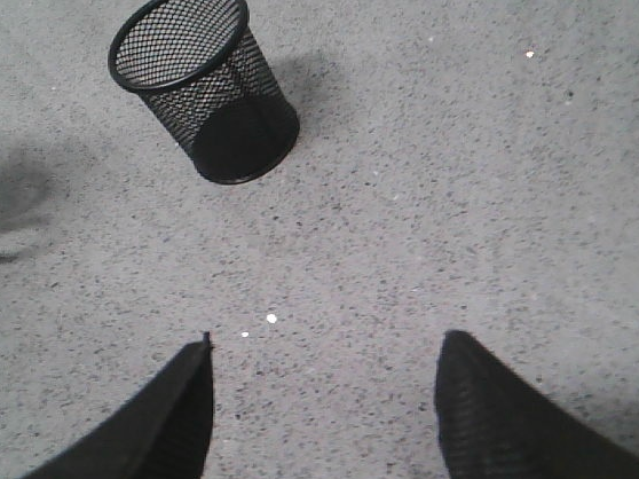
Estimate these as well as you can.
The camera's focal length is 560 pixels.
farther one between pixel (165, 139) and pixel (538, 293) = pixel (165, 139)
pixel (634, 29)/pixel (593, 196) closer to camera = pixel (593, 196)
measured depth of pixel (4, 313) (centimeters) = 38.7
distance from camera to pixel (586, 103) (centimeters) = 32.7
camera range to pixel (389, 109) (centimeters) = 37.4
